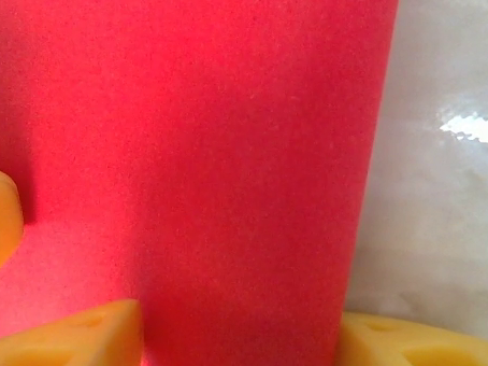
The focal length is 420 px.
Side offset from my fingertips to the red sheet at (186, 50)? Report lengths in millimeters. left: 9
need the TCP aimed at the red sheet, camera frame up or down? up
How far does the camera sit from the red sheet? Report lengths in millimeters. 73
